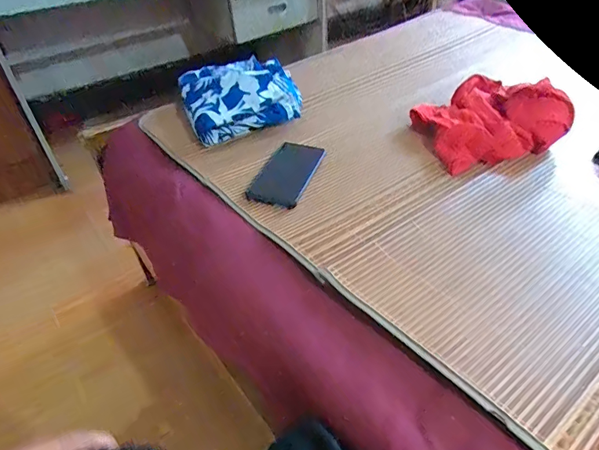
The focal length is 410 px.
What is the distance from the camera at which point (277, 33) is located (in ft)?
5.079

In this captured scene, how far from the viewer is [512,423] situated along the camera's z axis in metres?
0.344

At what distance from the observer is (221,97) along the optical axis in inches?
27.42

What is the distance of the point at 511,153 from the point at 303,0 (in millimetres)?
1138

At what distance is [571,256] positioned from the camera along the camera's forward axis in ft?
1.624

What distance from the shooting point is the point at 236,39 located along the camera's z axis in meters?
1.482

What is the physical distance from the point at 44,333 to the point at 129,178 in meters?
0.500

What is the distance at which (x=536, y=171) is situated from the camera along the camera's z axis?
0.611 metres

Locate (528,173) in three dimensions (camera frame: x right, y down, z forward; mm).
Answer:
(337, -76, 609)

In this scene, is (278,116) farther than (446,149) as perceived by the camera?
Yes

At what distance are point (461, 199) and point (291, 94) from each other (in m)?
0.355

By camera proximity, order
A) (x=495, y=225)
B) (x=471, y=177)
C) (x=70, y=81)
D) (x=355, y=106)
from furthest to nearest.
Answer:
(x=70, y=81) → (x=355, y=106) → (x=471, y=177) → (x=495, y=225)

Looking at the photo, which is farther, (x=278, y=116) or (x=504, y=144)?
(x=278, y=116)

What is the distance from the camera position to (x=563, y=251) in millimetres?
500

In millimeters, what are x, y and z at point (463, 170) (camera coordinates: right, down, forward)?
(241, -80, 609)

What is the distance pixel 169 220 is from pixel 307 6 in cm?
104.8

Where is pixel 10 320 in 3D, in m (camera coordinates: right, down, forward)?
(-0.724, 0.240, 1.035)

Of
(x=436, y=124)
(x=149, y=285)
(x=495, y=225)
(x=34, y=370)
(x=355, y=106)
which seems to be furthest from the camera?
(x=149, y=285)

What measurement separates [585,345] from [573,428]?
0.098 m

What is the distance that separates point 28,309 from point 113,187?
0.500 metres

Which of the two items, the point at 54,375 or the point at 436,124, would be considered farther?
the point at 54,375

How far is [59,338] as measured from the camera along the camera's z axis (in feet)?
3.124

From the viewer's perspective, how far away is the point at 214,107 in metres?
0.716
